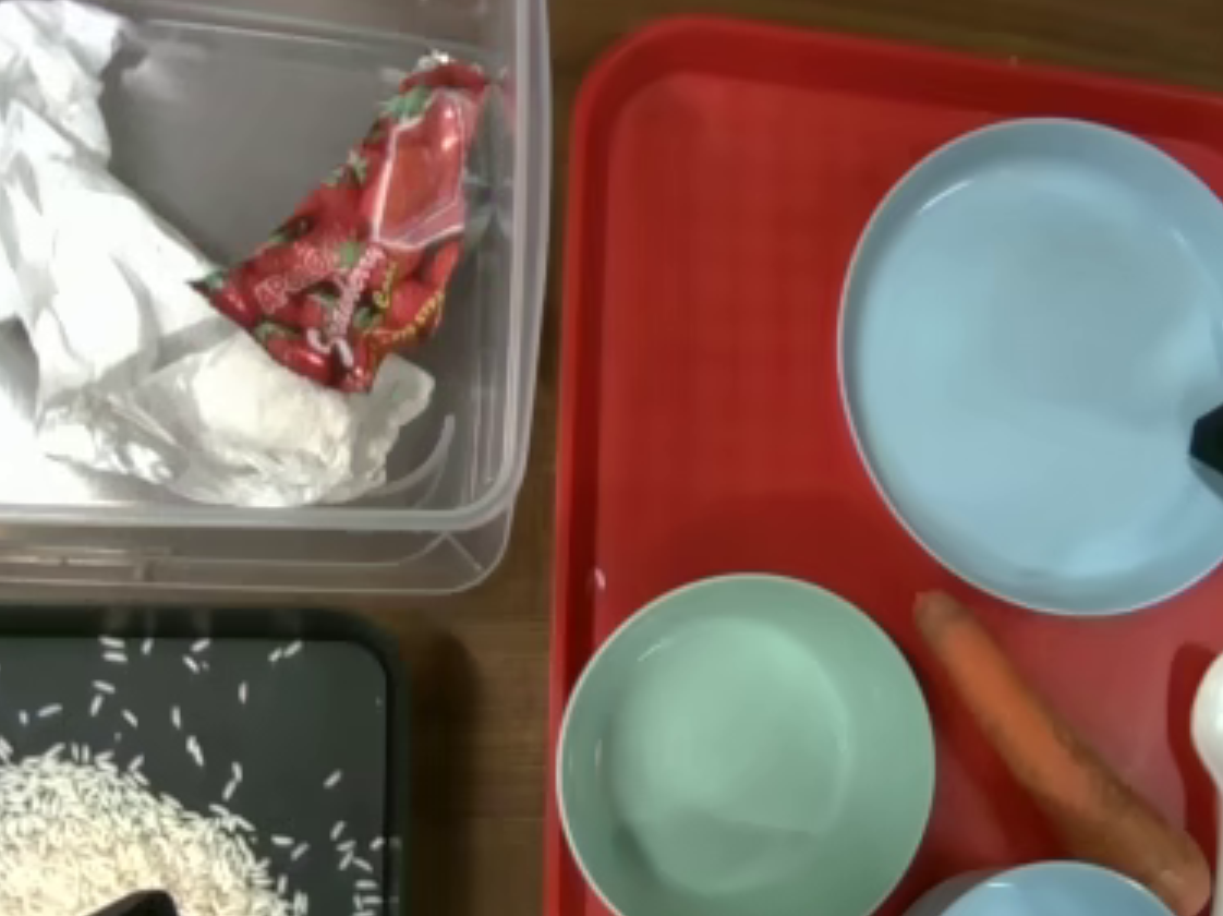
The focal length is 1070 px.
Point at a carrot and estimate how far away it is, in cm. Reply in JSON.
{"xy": [1116, 832], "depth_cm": 36.5}
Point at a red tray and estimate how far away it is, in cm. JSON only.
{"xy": [753, 125], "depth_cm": 38.9}
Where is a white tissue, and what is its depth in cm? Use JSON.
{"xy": [34, 243], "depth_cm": 29.7}
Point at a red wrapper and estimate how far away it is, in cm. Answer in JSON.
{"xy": [331, 292], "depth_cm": 32.4}
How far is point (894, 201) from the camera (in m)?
0.38
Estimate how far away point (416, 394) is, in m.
0.34
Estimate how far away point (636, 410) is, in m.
0.37
